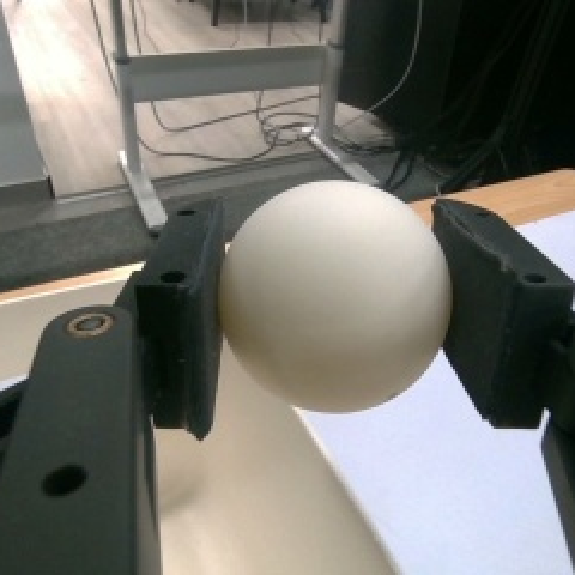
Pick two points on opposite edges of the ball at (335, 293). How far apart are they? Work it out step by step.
Physical size: about 4.5 cm
Opposite edges: (335, 183), (335, 410)
Size in the image = 410 - 183 = 227 px
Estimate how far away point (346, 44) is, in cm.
205.8
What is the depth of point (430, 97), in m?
1.895
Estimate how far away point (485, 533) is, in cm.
28.2
